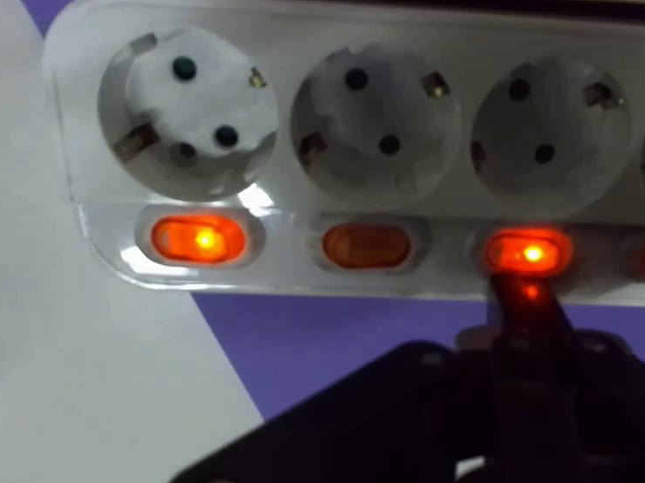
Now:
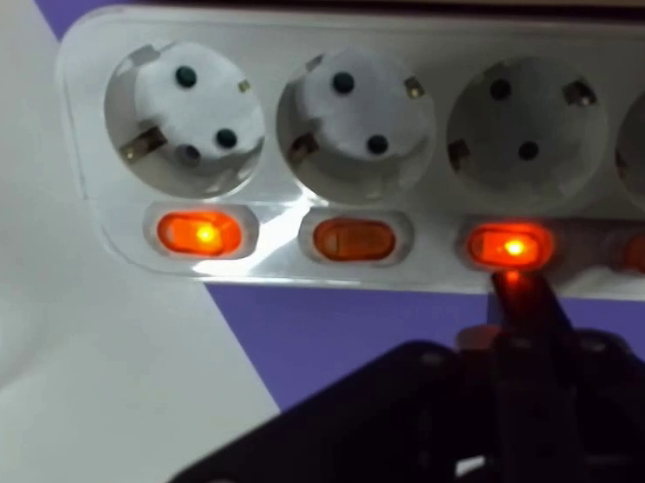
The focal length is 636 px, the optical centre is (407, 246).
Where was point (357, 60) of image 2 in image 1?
[378, 54]
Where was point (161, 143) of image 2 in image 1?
[154, 140]
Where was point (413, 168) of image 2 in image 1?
[429, 170]
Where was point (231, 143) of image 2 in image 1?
[231, 141]
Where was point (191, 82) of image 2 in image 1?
[189, 74]
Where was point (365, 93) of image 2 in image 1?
[378, 90]
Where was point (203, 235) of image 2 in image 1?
[203, 240]
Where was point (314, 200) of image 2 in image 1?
[323, 203]
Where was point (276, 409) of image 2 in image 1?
[265, 418]
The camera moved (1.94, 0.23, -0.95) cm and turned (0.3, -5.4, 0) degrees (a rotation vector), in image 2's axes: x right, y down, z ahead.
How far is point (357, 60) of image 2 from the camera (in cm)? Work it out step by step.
Same point in image 1: (378, 54)
Lens distortion: small
Without the rotation = (378, 54) rotated by (-0.3, 5.4, 0) degrees = (438, 58)
Disparity in x = 438 - 357 = 81 px
Pixels from centre = 438 - 407 = 31 px
Depth = (focal length * move right - pixels from centre * move ahead) / disparity = (636 * 1.94 - 31 * (-0.95)) / 81 = (1233.84 - (-29.45)) / 81 = 1263.29 / 81 = 15.6 cm
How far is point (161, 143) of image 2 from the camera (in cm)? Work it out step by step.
Same point in image 1: (154, 140)
Lens distortion: small
Without the rotation = (154, 140) rotated by (-0.3, 5.4, 0) degrees = (221, 147)
Disparity in x = 221 - 161 = 60 px
Pixels from centre = 221 - 407 = -186 px
Depth = (focal length * move right - pixels from centre * move ahead) / disparity = (636 * 1.94 - (-186) * (-0.95)) / 60 = (1233.84 - 176.7) / 60 = 1057.14 / 60 = 17.6 cm
